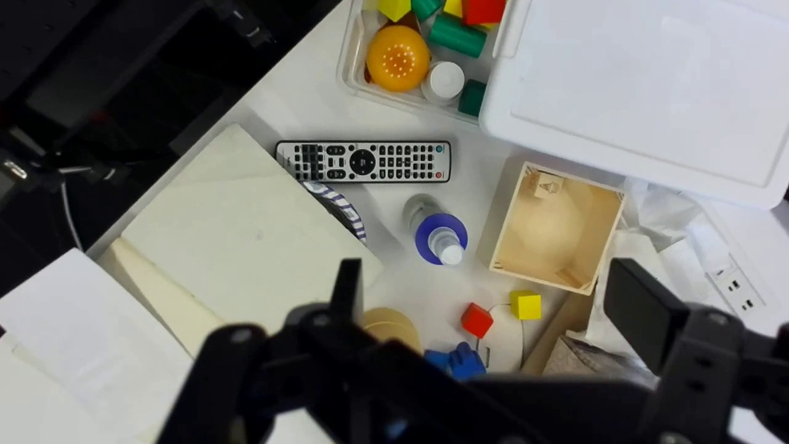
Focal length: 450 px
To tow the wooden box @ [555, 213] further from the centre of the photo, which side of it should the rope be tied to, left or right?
Right
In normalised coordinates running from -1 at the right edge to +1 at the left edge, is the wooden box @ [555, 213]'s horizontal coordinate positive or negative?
Negative
